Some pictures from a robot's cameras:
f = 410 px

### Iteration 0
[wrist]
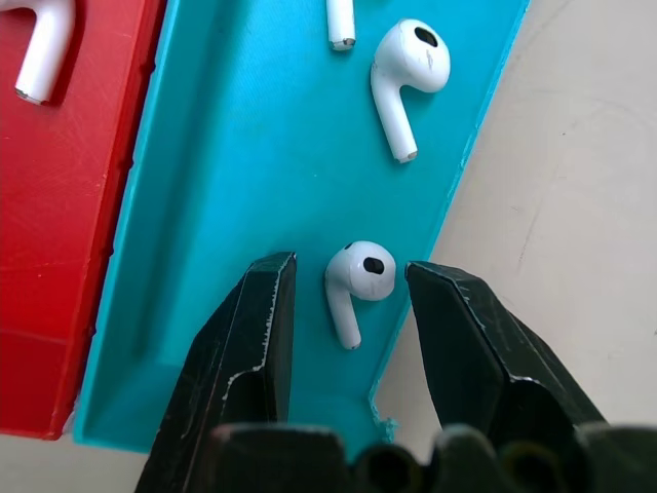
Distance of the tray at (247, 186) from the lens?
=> 4.1 inches
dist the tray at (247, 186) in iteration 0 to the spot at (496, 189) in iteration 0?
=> 2.7 inches

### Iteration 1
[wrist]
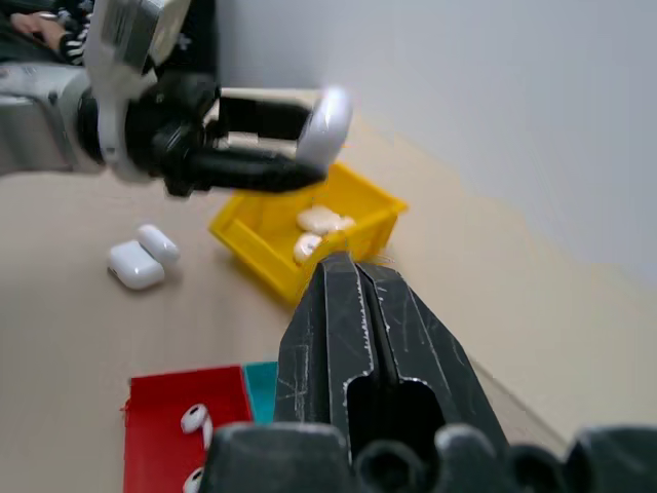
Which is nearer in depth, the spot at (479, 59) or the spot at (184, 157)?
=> The spot at (184, 157)
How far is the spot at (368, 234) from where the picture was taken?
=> 16.3 inches
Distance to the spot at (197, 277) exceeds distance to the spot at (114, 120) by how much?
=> 6.1 inches
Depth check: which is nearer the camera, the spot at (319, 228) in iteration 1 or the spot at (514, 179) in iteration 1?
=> The spot at (319, 228) in iteration 1
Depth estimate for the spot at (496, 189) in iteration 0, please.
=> 4.6 inches
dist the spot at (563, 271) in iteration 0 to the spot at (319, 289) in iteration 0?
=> 3.1 inches
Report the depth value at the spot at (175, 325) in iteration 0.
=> 4.2 inches
